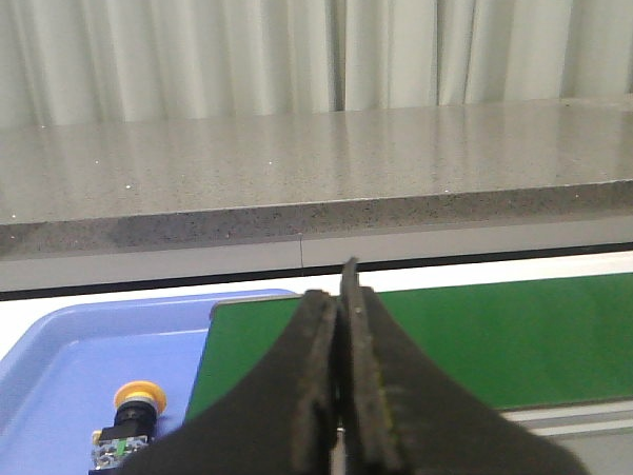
If a plate must go to the right of both the green conveyor belt at x=506, y=332 and the button at x=132, y=424 in the image, which one must it go beside, the green conveyor belt at x=506, y=332 or the button at x=132, y=424?

the green conveyor belt

In a horizontally flipped copy of this image, which side of the button at x=132, y=424 would the green conveyor belt at x=506, y=332 be on, right or left?

left

